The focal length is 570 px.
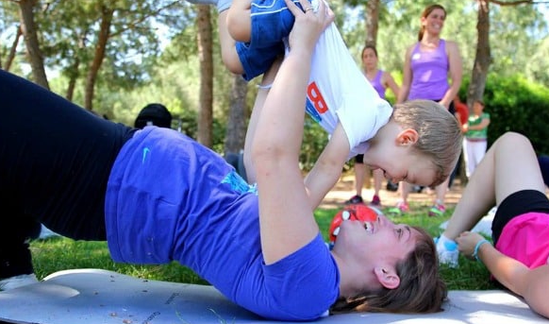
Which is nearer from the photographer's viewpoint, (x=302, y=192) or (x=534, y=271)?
(x=302, y=192)

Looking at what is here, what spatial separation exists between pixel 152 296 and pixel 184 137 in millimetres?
734

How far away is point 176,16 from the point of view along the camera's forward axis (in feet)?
51.9

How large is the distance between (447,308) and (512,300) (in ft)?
1.20

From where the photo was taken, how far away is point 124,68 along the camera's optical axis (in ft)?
62.1

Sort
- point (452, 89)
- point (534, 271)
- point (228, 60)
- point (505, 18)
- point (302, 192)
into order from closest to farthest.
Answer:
point (302, 192)
point (534, 271)
point (228, 60)
point (452, 89)
point (505, 18)

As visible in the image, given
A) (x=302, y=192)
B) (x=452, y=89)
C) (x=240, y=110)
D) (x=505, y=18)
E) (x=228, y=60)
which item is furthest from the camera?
(x=505, y=18)

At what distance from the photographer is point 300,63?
6.46 feet

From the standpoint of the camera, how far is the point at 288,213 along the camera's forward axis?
1.83m

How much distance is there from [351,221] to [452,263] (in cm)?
128

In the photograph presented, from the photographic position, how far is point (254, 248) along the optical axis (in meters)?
1.99

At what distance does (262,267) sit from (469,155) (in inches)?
350

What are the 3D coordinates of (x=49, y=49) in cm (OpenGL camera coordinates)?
(-618, 308, -1561)

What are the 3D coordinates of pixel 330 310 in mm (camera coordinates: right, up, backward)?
(224, -591, -2269)

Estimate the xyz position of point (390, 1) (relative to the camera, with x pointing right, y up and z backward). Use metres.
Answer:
(3.05, 4.20, -14.93)

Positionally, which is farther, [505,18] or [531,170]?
[505,18]

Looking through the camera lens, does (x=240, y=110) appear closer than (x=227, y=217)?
No

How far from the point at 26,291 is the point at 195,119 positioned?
20472 millimetres

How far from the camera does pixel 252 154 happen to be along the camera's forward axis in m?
1.85

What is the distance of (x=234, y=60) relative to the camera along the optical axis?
2715mm

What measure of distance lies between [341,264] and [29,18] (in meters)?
10.2

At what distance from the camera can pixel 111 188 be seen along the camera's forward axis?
1980mm

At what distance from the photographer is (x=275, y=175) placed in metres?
1.82
